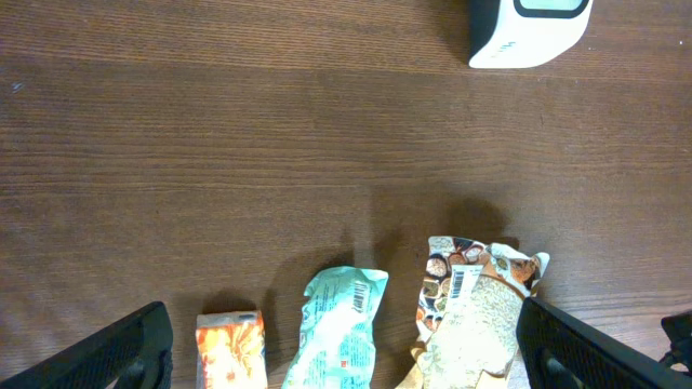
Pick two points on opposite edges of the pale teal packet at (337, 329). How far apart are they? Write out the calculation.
Actual size ~ 6.2 cm
Endpoints: (301, 324), (372, 335)
Size in the image = sqrt((372 - 301)**2 + (335 - 324)**2) = 72 px
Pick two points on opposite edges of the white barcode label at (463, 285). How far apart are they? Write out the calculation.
Actual size ~ 3.7 cm
Endpoints: (461, 306), (467, 265)
Size in the image = sqrt((467 - 461)**2 + (306 - 265)**2) = 41 px
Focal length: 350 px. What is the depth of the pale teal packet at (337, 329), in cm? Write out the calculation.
Depth = focal length * actual size / size in the image = 350 * 6.2 / 72 = 30.1 cm
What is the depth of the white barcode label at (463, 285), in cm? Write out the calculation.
Depth = focal length * actual size / size in the image = 350 * 3.7 / 41 = 31.6 cm
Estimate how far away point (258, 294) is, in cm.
30.8
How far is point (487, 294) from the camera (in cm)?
33.3
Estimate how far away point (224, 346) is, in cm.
27.5
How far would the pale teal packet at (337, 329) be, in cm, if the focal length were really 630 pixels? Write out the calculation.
Depth = focal length * actual size / size in the image = 630 * 6.2 / 72 = 54.2 cm
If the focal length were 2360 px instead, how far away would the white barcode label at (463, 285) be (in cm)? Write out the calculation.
Depth = focal length * actual size / size in the image = 2360 * 3.7 / 41 = 213.0 cm
